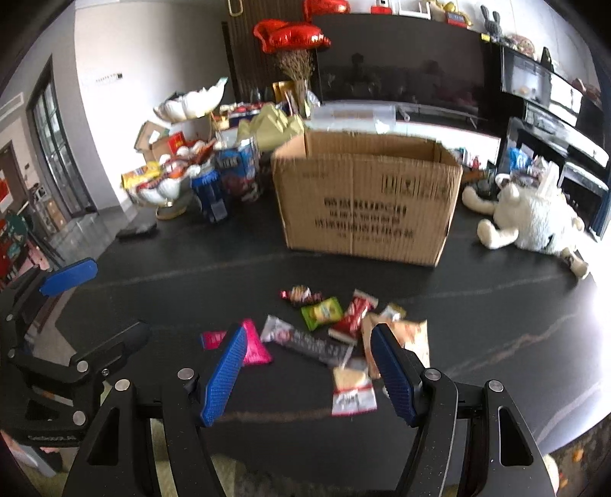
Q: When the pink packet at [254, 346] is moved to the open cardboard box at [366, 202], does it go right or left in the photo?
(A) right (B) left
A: (A)
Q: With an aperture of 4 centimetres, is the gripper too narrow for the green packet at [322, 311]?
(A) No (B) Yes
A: (A)
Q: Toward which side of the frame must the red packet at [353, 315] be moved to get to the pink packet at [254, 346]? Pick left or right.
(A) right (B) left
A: (B)
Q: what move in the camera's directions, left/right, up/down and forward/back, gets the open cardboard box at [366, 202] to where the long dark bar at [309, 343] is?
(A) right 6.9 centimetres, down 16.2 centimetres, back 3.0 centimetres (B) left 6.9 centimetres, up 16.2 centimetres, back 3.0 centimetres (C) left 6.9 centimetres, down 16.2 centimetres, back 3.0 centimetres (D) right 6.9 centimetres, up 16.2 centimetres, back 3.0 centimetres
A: (C)
